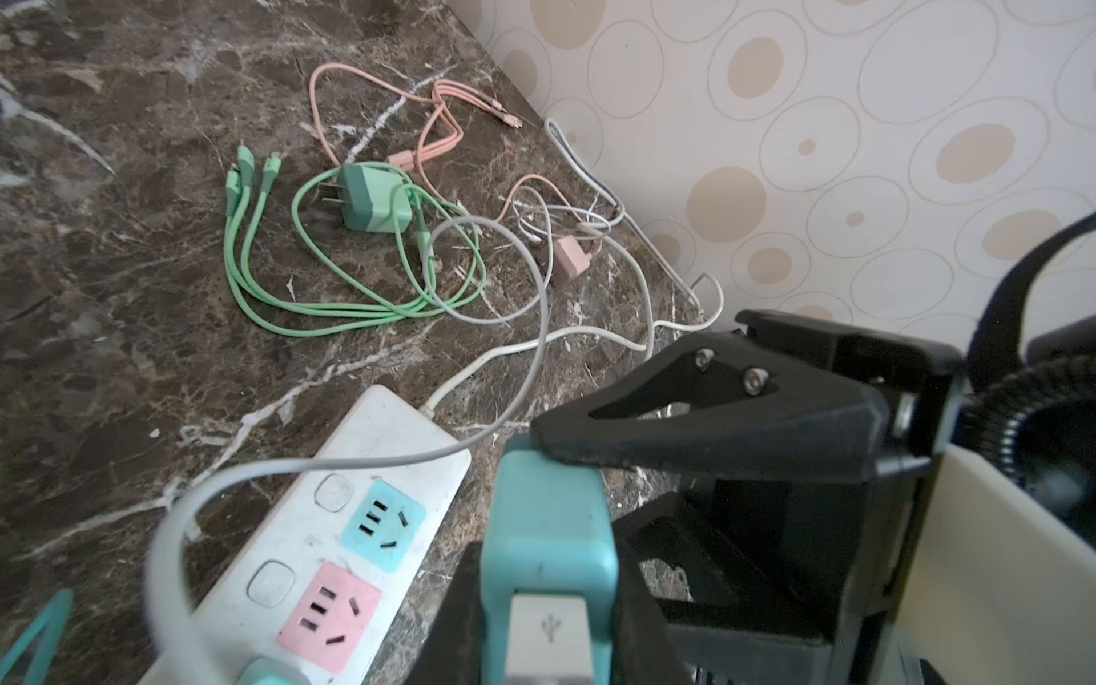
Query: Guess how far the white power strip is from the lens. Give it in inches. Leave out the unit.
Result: 6.7
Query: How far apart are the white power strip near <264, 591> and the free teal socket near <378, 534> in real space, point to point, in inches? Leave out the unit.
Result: 2.0
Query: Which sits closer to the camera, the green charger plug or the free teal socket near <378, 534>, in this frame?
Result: free teal socket
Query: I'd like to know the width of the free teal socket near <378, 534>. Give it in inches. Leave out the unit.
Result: 1.3
